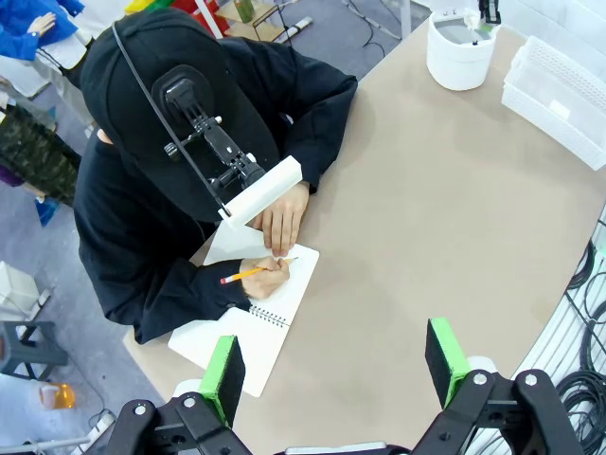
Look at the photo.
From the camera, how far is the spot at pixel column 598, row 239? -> I'd estimate 58.0 cm.
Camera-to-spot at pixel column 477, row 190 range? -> 58.2 cm from the camera.
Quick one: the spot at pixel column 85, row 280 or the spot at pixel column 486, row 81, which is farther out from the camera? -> The spot at pixel column 85, row 280 is the more distant one.
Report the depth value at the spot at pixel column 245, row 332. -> It's about 59.2 cm away.
